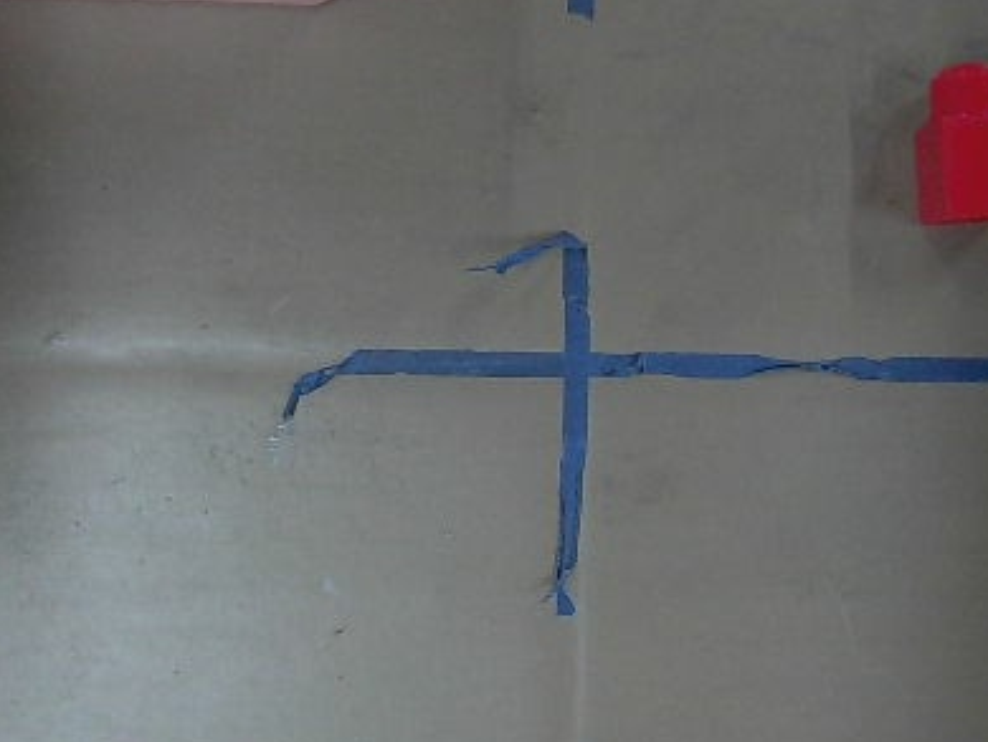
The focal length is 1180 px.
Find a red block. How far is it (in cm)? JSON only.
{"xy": [971, 145], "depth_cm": 43.5}
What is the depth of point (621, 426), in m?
0.475
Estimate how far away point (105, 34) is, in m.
0.455
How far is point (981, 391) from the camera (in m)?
0.476
